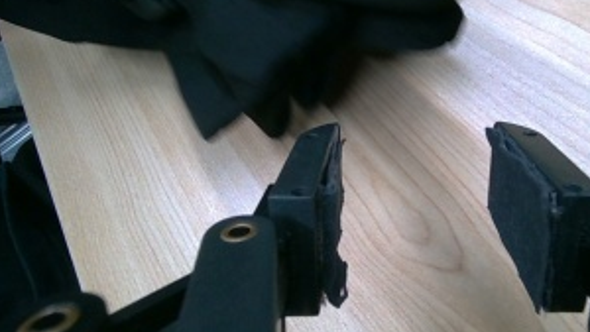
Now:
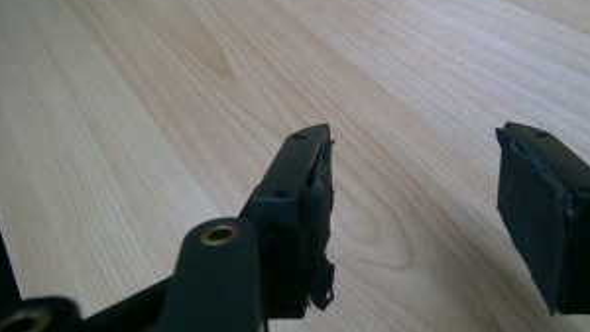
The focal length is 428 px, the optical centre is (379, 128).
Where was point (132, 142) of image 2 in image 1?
[185, 126]
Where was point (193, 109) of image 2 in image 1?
hidden
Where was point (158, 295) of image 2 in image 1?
on the gripper
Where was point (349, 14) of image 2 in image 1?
hidden
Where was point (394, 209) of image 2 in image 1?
[446, 213]
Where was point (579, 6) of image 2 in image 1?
out of view
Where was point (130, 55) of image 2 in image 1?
hidden
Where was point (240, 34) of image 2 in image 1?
hidden
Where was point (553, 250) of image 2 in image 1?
on the gripper
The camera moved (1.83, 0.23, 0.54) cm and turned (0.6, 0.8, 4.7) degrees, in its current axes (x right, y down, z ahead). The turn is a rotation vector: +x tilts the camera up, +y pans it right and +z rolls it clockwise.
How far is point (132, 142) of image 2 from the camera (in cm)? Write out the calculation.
Match in image 1: (185, 126)
Lens distortion: small
With the camera's turn undone = (185, 126) rotated by (-0.6, -0.8, -4.7) degrees = (178, 147)
Shift in x = 178 - 132 = 46 px
Pixels from centre = 178 - 379 = -201 px
Depth = (focal length * move right - pixels from centre * move ahead) / shift = (428 * 1.83 - (-201) * 0.54) / 46 = (783.24 - (-108.54)) / 46 = 891.78 / 46 = 19.4 cm
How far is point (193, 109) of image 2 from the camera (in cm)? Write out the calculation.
Match in image 1: hidden, so can't triangulate
Depth by eye: about 18.6 cm
